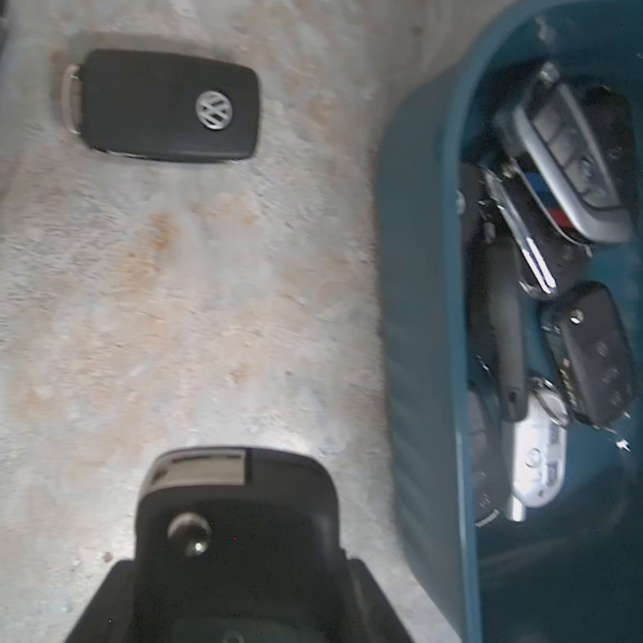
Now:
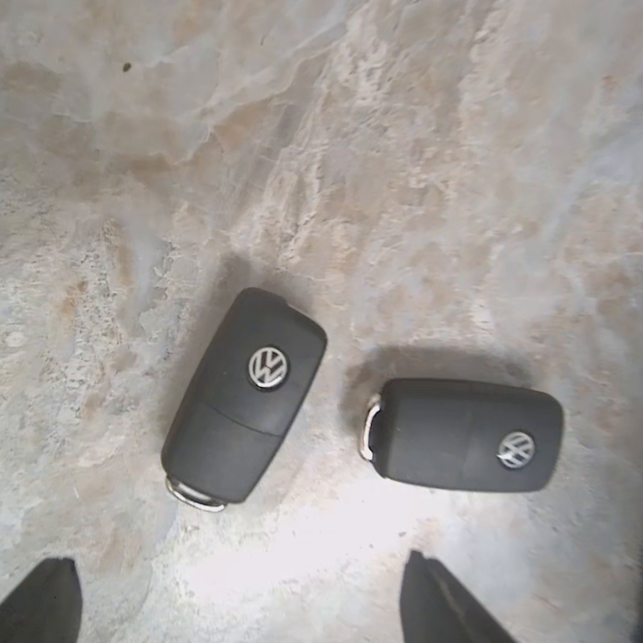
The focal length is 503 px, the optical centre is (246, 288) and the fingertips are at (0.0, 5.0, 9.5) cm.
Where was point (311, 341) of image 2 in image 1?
out of view
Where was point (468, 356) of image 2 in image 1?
[174, 44]
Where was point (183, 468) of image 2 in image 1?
out of view
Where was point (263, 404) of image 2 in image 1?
out of view
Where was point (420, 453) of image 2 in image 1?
[116, 111]
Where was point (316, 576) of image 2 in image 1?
[54, 279]
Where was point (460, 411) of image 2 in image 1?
[154, 71]
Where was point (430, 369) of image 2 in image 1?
[131, 48]
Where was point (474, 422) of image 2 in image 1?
[169, 82]
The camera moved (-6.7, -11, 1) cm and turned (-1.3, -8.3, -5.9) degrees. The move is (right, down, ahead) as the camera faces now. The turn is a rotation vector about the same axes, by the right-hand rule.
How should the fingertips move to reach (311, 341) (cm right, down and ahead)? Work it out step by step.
Same point in image 1: out of view, so can't triangulate
Estimated depth ≈ 14.9 cm
Right of the camera = (x - centre x) × depth / focal length = (311 - 246) × 14.9 / 503 = 1.9 cm
Down from the camera = (y - centre y) × depth / focal length = (341 - 288) × 14.9 / 503 = 1.6 cm
Offset = (right, down, depth) - fingertips = (1.9, 1.6, 14.9) - (0.0, 5.0, 9.5) = (1.9, -3.4, 5.4) cm
Between the fingers? no
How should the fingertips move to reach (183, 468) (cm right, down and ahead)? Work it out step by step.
Same point in image 1: out of view, so can't triangulate
Estimated depth ≈ 15.4 cm
Right of the camera ≈ -1.9 cm
Down from the camera ≈ 5.1 cm
Offset = (right, down, depth) - fingertips = (-1.9, 5.1, 15.4) - (0.0, 5.0, 9.5) = (-1.9, 0.1, 5.9) cm
Between the fingers? no
